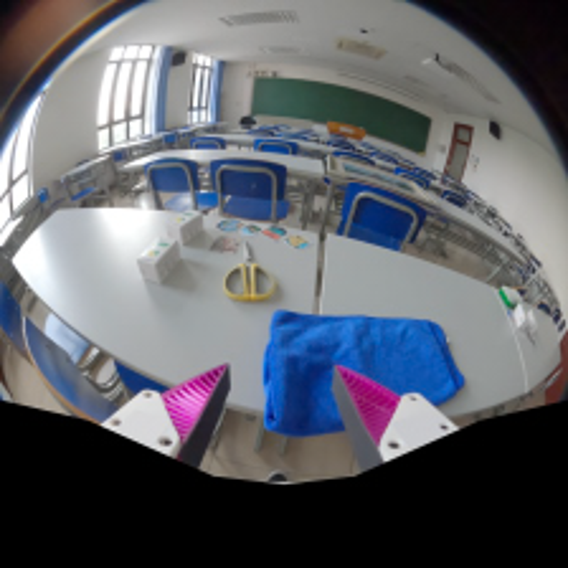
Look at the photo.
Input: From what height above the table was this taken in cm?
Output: approximately 25 cm
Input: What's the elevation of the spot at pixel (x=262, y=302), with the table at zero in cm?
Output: approximately 0 cm
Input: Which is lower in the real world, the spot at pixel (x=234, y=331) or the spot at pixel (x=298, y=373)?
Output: the spot at pixel (x=234, y=331)
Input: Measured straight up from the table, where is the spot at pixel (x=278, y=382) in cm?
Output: approximately 3 cm
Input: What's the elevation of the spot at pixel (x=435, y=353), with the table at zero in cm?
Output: approximately 2 cm
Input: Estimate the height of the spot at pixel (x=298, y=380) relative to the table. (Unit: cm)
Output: approximately 2 cm
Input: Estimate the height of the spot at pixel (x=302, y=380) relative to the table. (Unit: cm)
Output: approximately 2 cm
